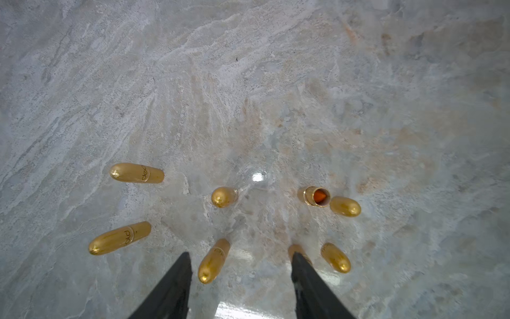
Operator: Is the gold bullet-shaped cap at (119,237) to the gripper's left or to its right?
Robot: left
Operator: In gripper-forward terms, how far away is the gold bullet-shaped cap at (119,237) from the tips?
Robot: 6.4 centimeters
